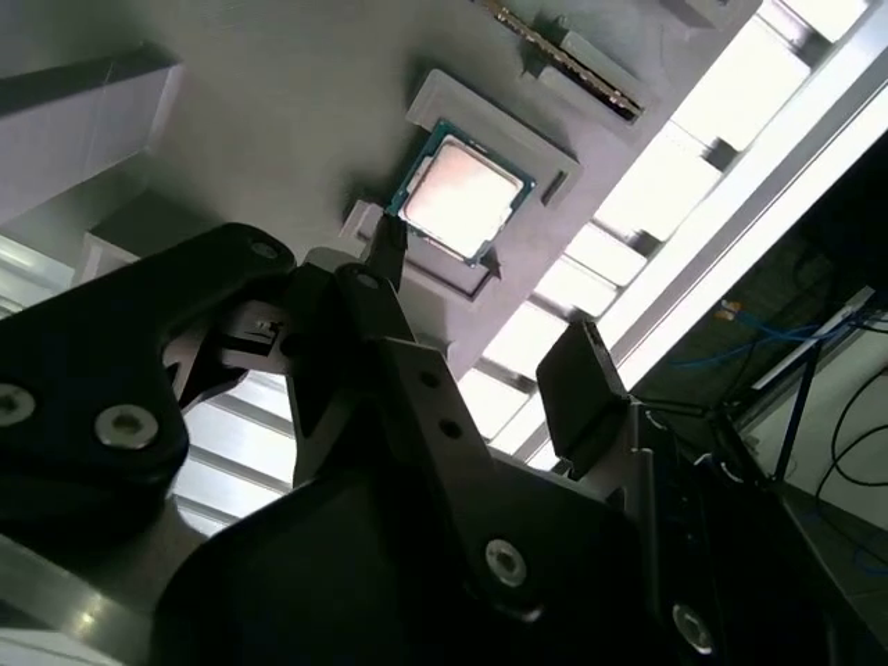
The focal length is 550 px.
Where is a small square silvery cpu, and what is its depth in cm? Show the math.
Pixel: (458, 194)
Edges: (413, 165), (502, 226)
Span in the image = √((502 − 413)² + (226 − 165)²) = 108 px
Physical span ≈ 3.6 cm
Depth = focal length × physical span ÷ span in the image = 550 × 3.6 ÷ 108 = 18.3 cm
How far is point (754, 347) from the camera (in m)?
1.248
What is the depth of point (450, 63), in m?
0.171
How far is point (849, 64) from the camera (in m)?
0.177
